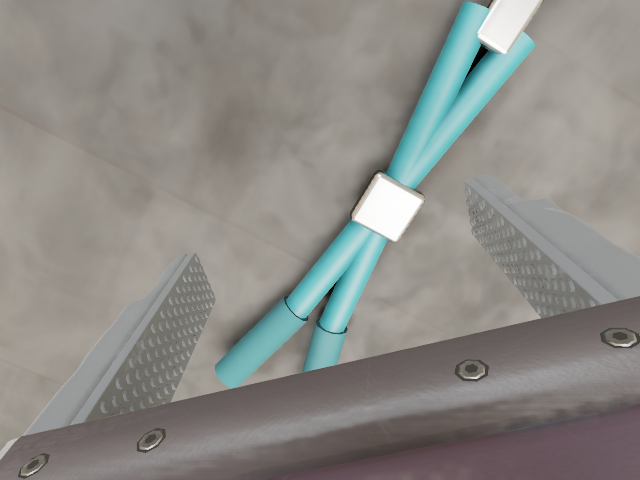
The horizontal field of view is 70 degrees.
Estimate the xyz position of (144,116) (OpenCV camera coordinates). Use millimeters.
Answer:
(-91, -64, 236)

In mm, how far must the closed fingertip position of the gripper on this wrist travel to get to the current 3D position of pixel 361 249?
62

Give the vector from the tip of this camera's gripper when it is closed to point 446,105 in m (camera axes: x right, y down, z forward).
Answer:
(0.055, -0.066, 0.031)

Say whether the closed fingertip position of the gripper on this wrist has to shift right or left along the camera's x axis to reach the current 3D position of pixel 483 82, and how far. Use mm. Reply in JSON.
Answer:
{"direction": "right", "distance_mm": 71}

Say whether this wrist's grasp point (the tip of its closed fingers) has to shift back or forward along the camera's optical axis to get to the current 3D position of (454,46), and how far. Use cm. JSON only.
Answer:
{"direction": "forward", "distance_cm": 2.2}

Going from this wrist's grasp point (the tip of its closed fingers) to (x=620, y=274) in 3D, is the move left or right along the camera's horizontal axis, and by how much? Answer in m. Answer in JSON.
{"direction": "right", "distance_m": 0.056}

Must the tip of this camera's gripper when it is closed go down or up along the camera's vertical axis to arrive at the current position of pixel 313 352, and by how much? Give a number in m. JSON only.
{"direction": "down", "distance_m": 0.065}

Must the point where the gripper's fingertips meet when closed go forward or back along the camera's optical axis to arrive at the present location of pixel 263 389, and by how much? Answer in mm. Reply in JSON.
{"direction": "back", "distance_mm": 111}

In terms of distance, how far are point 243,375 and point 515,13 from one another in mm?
235

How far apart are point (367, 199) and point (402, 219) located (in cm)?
2.1

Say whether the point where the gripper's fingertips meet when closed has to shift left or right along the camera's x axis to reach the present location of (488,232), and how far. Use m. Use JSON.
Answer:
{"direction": "right", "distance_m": 0.053}

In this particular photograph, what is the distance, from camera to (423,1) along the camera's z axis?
21.4 cm

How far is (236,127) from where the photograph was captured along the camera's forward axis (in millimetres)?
238

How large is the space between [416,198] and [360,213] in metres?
0.03

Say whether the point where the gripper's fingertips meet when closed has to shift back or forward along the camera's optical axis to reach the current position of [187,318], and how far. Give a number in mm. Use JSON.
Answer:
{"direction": "back", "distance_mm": 23}

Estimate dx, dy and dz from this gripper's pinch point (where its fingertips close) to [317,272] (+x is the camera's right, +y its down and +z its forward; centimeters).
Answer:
(-0.7, 1.7, 6.6)

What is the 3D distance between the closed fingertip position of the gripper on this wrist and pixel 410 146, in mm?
73

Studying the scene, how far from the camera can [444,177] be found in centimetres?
24.6

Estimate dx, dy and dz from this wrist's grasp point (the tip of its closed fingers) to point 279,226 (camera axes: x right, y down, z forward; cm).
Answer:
(-2.8, -0.9, 7.3)

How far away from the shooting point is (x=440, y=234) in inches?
10.19
